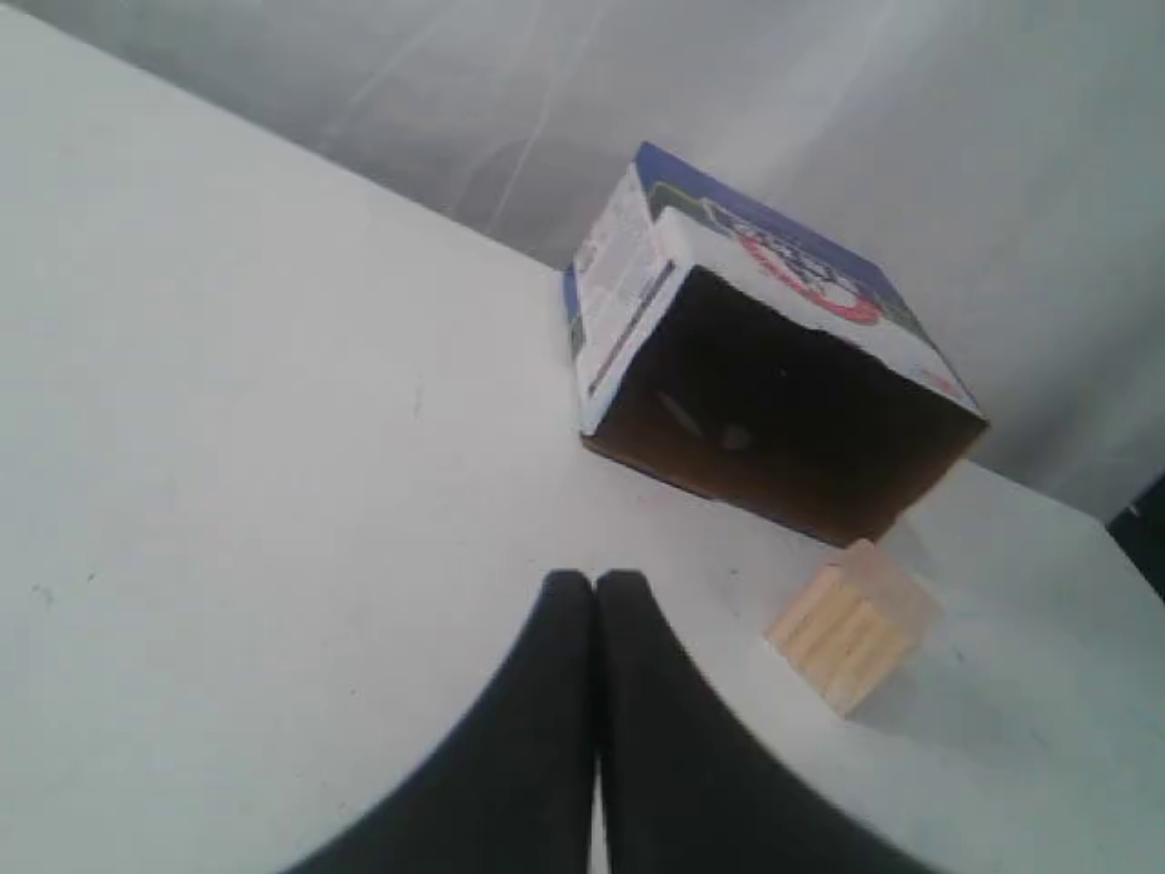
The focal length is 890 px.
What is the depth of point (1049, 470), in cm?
101.6
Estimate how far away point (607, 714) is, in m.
0.087
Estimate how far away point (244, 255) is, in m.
0.521
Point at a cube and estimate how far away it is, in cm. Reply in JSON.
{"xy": [852, 632], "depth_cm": 47.1}
